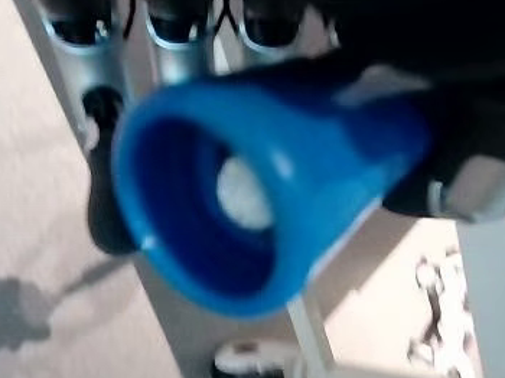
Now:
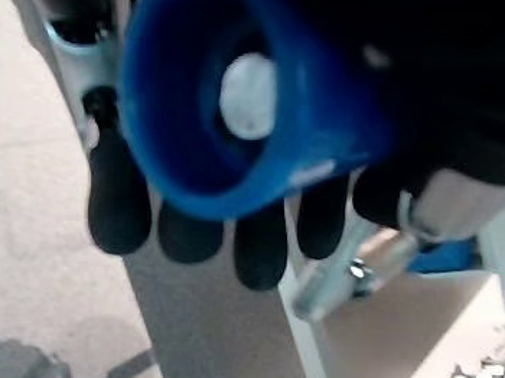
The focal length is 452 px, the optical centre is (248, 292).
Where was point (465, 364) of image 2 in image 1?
[430, 255]
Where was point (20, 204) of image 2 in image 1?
out of view
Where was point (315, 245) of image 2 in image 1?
moved
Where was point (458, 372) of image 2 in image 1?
[423, 262]
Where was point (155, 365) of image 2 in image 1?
[129, 266]
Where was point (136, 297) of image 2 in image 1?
hidden
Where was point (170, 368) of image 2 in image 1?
[144, 266]
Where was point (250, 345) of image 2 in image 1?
hidden
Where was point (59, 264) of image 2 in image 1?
[19, 164]
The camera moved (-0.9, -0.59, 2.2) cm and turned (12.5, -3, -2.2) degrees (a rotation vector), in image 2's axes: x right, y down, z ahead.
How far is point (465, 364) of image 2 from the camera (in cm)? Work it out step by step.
Same point in image 1: (430, 255)
Lens distortion: small
Without the rotation = (430, 255) rotated by (-12.5, 3, 2.2) degrees = (459, 362)
Shift in x = 459 - 465 = -6 px, too small to triangulate
Estimated depth ≈ 117.3 cm
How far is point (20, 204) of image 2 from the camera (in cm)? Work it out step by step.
Same point in image 1: out of view, so can't triangulate
Estimated depth ≈ 50.9 cm
